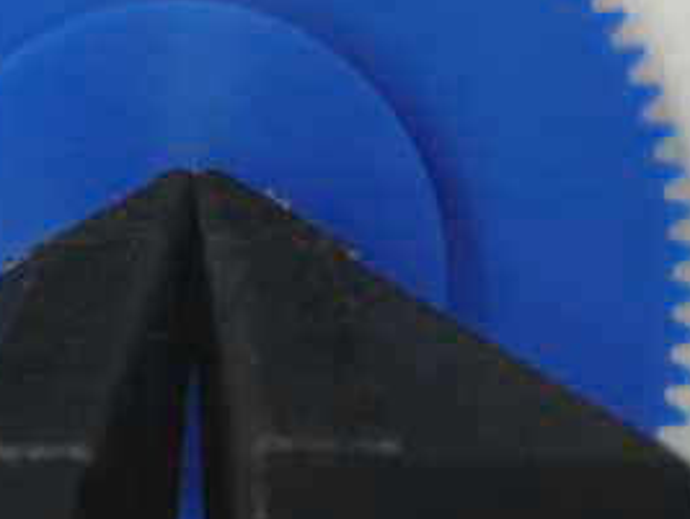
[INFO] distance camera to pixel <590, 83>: 18.1 centimeters
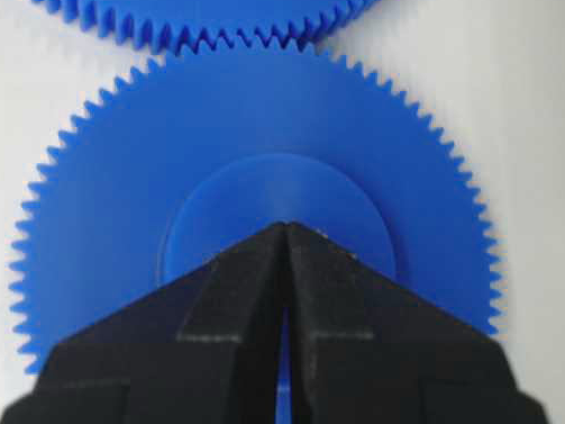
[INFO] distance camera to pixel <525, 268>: 20.2 centimeters
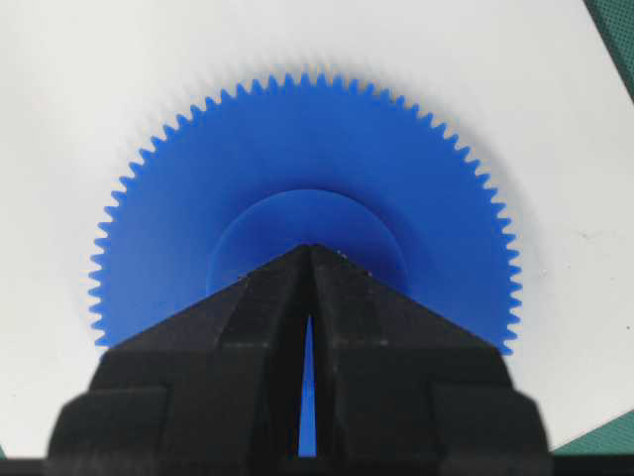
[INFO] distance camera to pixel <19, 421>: 19.6 centimeters
